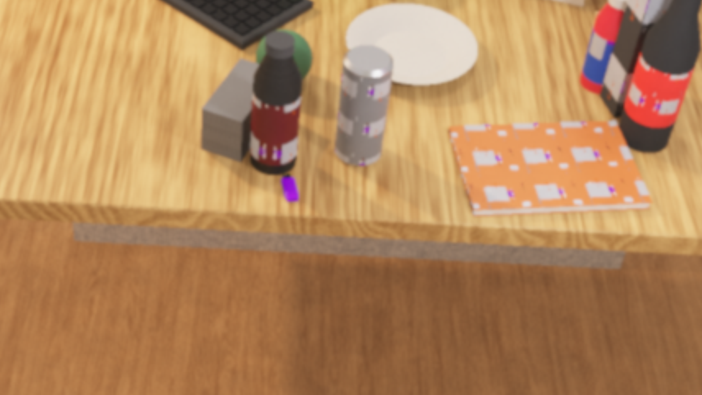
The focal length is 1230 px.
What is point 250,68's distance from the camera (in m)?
1.367

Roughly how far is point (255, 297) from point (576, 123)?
1.065 metres

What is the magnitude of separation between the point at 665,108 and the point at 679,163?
7.6 cm

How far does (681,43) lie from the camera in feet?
4.289

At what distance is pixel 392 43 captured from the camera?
1.513m

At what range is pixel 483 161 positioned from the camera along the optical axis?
136.1cm

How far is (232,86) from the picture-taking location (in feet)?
4.402

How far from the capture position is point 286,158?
51.92 inches

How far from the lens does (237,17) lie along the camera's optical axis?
1503 mm

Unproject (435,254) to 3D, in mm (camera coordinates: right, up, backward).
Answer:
(168, -114, -2451)

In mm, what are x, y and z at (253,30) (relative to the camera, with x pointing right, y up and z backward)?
(-119, 204, -1491)

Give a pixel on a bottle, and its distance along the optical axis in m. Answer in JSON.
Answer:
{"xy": [276, 107], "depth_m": 1.263}

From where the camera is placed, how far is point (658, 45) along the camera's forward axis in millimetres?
1318

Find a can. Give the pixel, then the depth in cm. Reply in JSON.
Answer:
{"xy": [363, 104], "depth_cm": 128.6}
